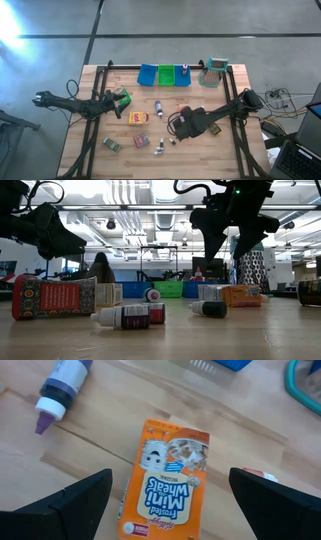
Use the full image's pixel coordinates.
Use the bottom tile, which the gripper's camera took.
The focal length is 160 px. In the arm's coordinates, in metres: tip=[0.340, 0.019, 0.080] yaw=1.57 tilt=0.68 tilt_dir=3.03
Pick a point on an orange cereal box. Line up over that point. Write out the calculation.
Orange cereal box: at (168, 483)
Spot straight below the gripper: (165, 485)
Gap right in the image ≈ 0.003 m
Gap up in the image ≈ 0.002 m
Image right, in the arm's axes = (cos(yaw), sin(yaw)) = (cos(1.57), sin(1.57)) = (0.001, 1.000)
Image up, in the arm's axes = (-sin(yaw), cos(yaw)) = (-1.000, 0.001)
Move = gap right × image right + gap up × image up = 0.003 × (0.001, 1.000) + 0.002 × (-1.000, 0.001) = (-0.002, 0.003) m
Target = tip + move = (0.340, 0.019) + (-0.002, 0.003) = (0.338, 0.022) m
Distance to move = √((-0.002)² + 0.003²) = 0.004 m
Already lined up (within 0.02 m)? 0.004 < 0.02, so yes
